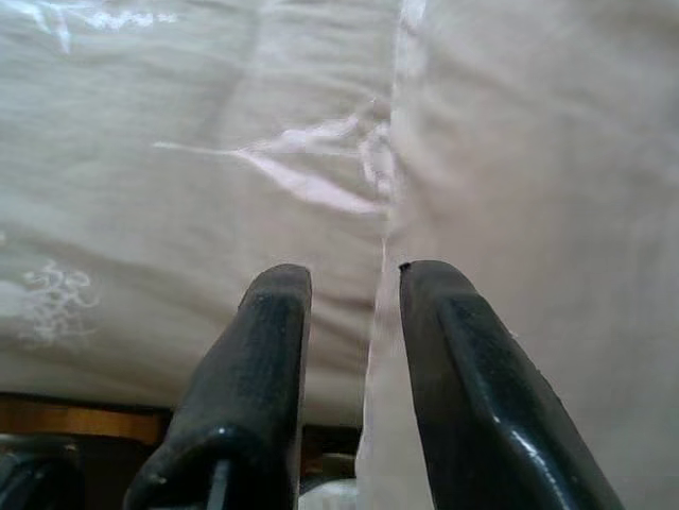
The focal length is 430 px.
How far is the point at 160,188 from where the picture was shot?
0.272 m

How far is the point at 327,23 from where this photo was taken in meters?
0.298

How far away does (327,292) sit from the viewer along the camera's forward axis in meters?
0.262

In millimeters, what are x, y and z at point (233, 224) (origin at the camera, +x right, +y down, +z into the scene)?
(-66, -17, 268)

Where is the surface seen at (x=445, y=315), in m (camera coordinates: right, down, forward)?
(0.018, 0.011, 0.071)

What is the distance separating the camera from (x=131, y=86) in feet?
0.947

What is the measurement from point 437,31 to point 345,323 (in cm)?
19.8

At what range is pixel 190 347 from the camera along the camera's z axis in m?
0.266

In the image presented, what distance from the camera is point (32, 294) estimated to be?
0.262 metres

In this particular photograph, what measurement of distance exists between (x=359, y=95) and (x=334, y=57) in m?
0.034

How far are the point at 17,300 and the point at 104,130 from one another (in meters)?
0.120

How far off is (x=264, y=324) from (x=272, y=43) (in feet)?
0.922

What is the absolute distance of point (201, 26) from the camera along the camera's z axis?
30.1 centimetres

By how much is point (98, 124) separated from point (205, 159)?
7.7 centimetres

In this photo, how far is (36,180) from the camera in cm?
27.2

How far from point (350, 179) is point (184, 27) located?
16.5 centimetres

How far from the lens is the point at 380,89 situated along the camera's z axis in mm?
282

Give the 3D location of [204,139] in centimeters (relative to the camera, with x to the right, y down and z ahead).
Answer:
(-8.9, -7.3, 27.9)
